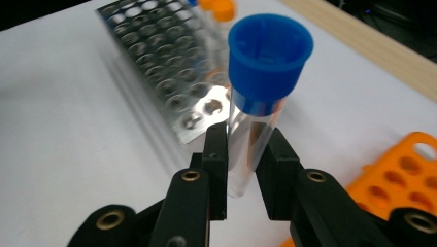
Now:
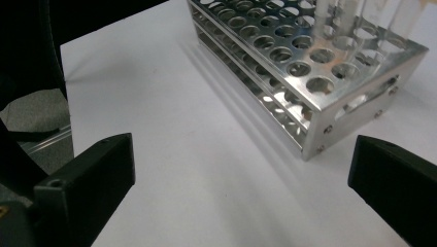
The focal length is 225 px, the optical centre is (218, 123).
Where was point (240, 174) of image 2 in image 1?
[143, 187]
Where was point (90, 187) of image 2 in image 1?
on the gripper
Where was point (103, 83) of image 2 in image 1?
[15, 95]
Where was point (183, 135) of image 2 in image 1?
[96, 151]
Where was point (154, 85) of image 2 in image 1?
[70, 99]
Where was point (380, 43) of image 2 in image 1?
hidden
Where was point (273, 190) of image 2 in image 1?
hidden
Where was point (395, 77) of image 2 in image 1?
hidden
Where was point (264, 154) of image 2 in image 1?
[165, 169]
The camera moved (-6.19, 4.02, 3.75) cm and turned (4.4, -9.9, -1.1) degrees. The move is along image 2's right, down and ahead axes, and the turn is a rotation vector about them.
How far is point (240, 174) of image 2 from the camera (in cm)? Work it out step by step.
Same point in image 1: (143, 187)
Lens distortion: small
Corrected for the turn = (143, 187) rotated by (-4.4, 9.9, 1.1) degrees = (182, 202)
Parallax in x = 182 - 240 = -58 px
Pixels from centre = 182 - 218 = -36 px
Depth = (focal length * move right - pixels from centre * move ahead) / parallax = (225 * (-6.19) - (-36) * 3.75) / (-58) = (-1392.75 - (-135)) / (-58) = -1257.75 / (-58) = 21.7 cm
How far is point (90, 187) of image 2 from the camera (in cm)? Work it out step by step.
Same point in image 1: it moves with the camera, so can't triangulate
Depth ~ 6.6 cm
